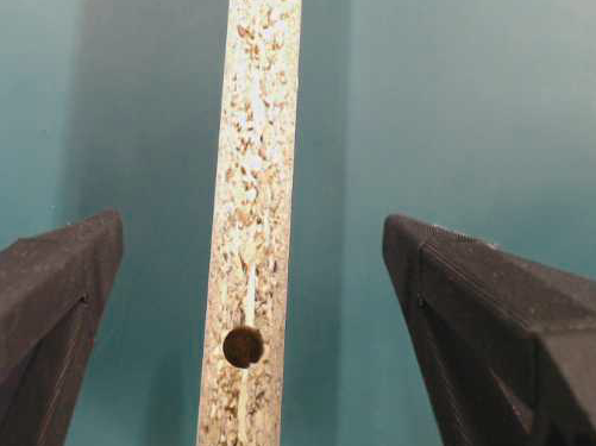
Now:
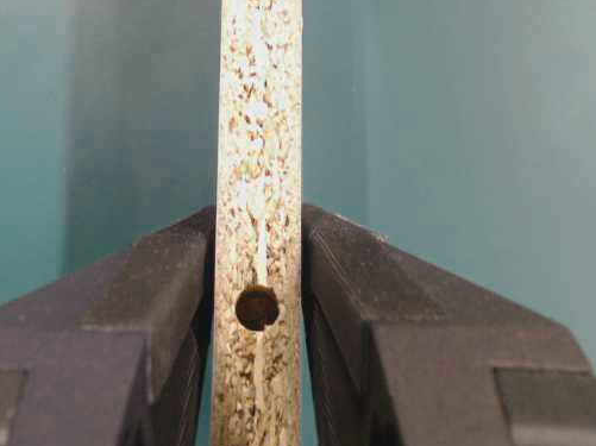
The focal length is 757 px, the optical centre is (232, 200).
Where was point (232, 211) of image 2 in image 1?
[225, 255]
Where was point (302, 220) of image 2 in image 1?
[289, 268]
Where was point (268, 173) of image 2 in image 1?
[259, 221]
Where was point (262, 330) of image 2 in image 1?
[247, 367]
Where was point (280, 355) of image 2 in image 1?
[262, 391]
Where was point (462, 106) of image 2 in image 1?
[435, 162]
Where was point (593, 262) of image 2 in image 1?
hidden
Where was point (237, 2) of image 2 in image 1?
[239, 61]
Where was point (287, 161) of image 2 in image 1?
[277, 211]
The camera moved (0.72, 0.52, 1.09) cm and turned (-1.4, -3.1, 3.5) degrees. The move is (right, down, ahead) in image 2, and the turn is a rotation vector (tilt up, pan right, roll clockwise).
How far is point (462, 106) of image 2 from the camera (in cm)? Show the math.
Match in image 1: (435, 162)
Lens distortion: small
With the camera's turn undone = (435, 162) rotated by (1.4, 3.1, -3.5) degrees = (477, 129)
Disparity in y = 129 - 106 = 23 px
Pixels from centre = 129 - 200 = -71 px
Depth = (focal length × move down - pixels from centre × move ahead) / disparity = (757 × 0.52 - (-71) × 1.09) / 23 = (393.64 - (-77.39)) / 23 = 471.03 / 23 = 20.5 cm
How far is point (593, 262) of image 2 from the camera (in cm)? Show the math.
Match in image 1: hidden, so can't triangulate
Depth by eye ≈ 19.0 cm
